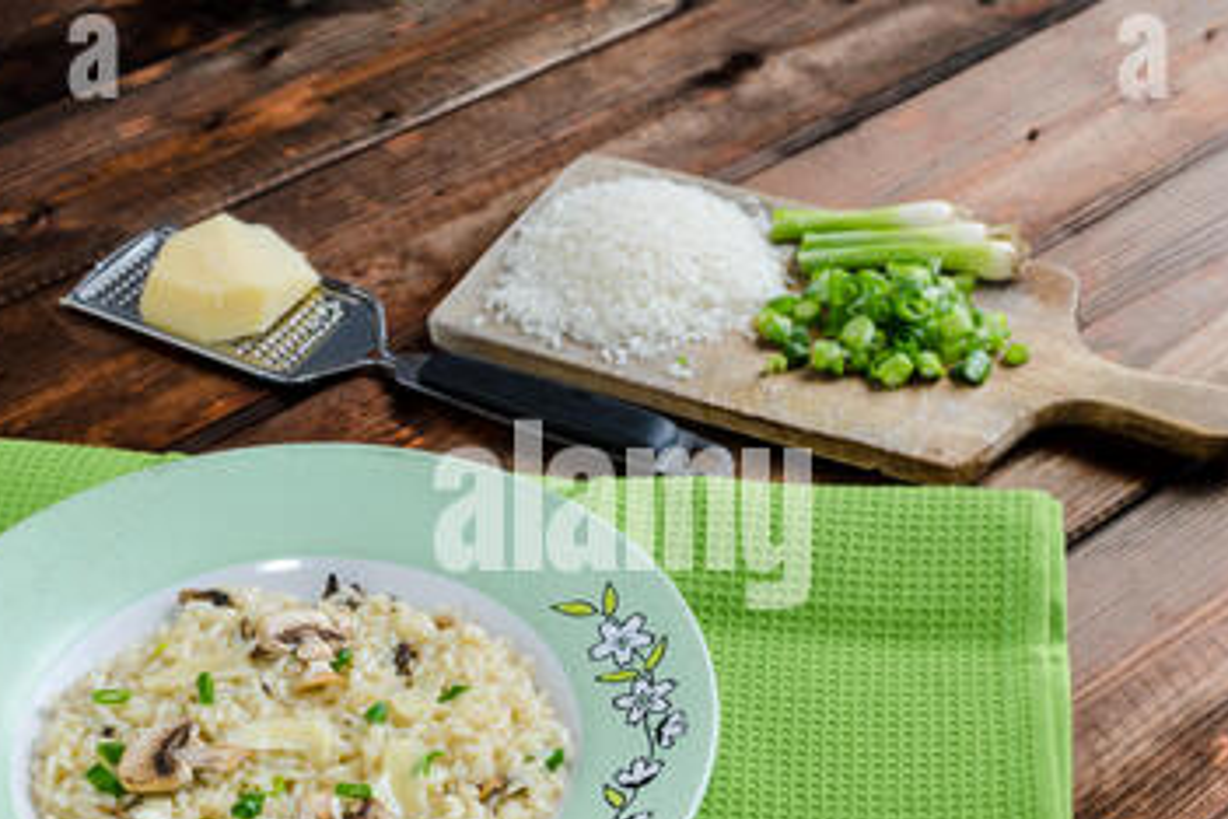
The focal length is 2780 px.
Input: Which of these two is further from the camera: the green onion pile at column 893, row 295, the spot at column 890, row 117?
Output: the spot at column 890, row 117
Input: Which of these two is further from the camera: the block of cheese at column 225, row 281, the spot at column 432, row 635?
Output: the block of cheese at column 225, row 281
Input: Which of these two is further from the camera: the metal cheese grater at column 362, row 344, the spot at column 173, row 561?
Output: the metal cheese grater at column 362, row 344
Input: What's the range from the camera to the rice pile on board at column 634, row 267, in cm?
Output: 101.8 cm
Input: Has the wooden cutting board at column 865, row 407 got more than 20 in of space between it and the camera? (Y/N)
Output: Y
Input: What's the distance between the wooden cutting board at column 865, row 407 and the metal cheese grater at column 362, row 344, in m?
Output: 0.186 m
